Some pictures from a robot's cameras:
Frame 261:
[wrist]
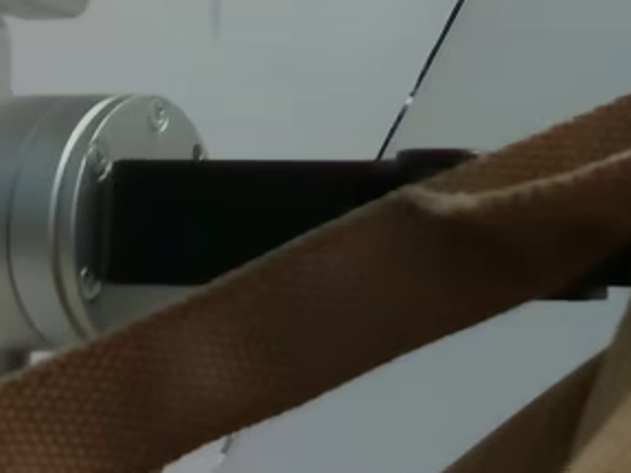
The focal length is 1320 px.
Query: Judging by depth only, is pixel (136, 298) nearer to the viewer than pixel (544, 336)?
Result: yes
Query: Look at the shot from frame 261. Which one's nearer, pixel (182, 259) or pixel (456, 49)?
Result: pixel (182, 259)
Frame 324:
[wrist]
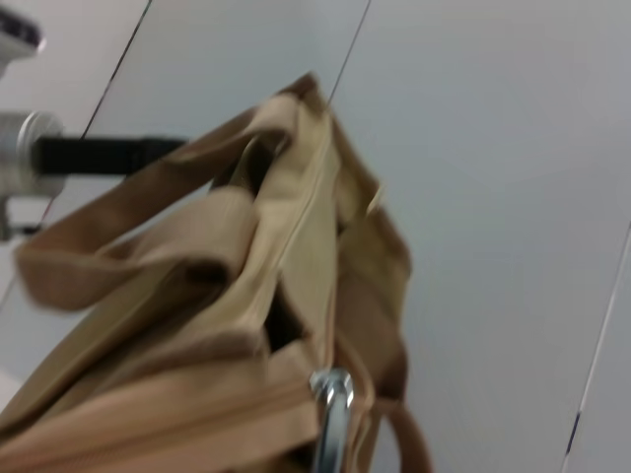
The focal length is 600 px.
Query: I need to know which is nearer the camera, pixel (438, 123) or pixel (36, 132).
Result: pixel (36, 132)
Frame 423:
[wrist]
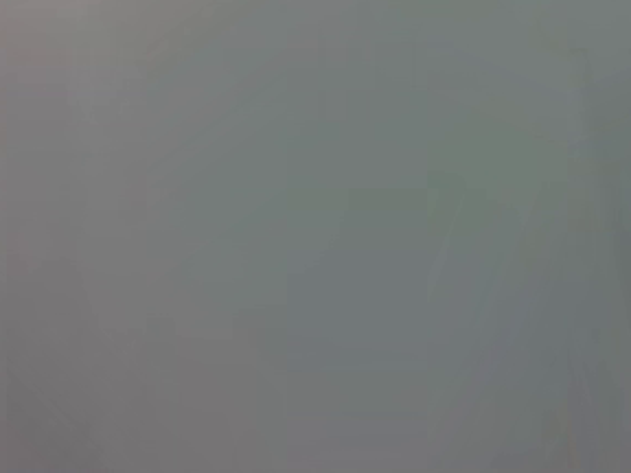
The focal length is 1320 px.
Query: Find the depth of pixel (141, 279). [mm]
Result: 554
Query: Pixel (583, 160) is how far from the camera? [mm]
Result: 471
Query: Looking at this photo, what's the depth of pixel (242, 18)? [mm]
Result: 548
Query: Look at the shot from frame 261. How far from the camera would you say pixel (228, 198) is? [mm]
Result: 213
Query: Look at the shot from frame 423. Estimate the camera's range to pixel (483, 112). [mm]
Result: 492
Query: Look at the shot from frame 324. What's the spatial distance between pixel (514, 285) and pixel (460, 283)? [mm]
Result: 56
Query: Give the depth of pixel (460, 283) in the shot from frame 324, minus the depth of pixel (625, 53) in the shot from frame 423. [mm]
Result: 194
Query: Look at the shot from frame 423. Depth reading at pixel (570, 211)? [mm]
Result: 472
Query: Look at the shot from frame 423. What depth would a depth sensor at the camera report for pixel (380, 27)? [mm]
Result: 517
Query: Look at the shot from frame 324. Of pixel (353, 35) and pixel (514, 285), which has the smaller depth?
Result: pixel (514, 285)
